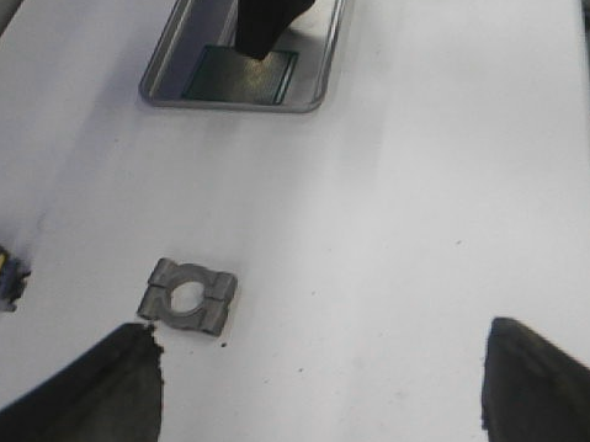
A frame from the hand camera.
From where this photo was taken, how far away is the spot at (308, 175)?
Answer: ~410 millimetres
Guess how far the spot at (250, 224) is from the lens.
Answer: ~396 millimetres
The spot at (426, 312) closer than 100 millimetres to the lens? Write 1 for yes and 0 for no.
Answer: 0
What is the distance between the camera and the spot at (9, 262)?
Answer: ~377 millimetres
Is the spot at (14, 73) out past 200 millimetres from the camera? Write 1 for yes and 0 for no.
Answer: 1
